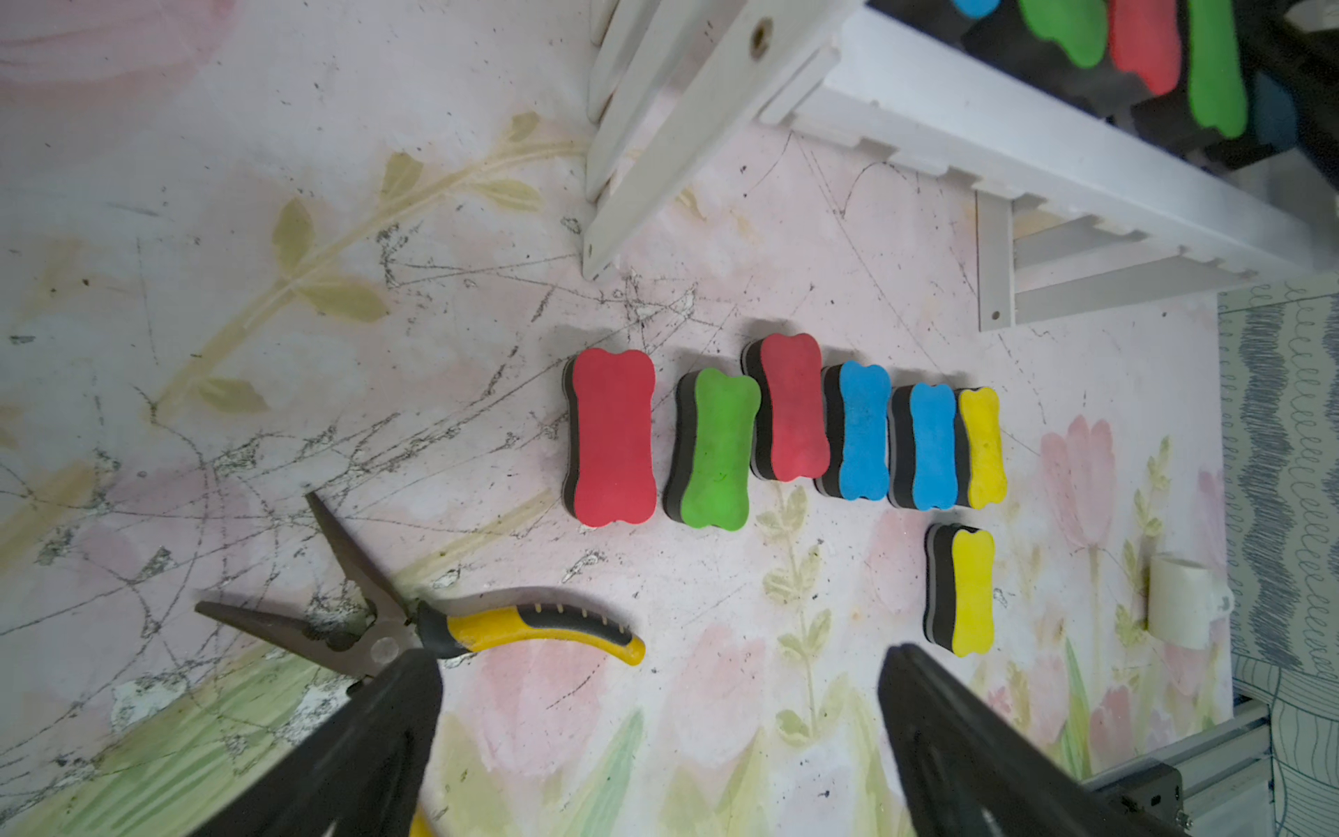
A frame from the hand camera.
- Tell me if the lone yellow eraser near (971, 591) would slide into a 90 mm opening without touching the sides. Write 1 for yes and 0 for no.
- 1
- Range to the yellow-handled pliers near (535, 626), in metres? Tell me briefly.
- The yellow-handled pliers near (535, 626) sits 0.192 m from the camera.
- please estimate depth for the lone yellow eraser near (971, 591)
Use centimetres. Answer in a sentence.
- From the lens, the lone yellow eraser near (971, 591) is about 29.0 cm away.
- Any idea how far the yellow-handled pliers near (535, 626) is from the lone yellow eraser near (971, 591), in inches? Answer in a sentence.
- Measured point to point, the yellow-handled pliers near (535, 626) and the lone yellow eraser near (971, 591) are 10.4 in apart.
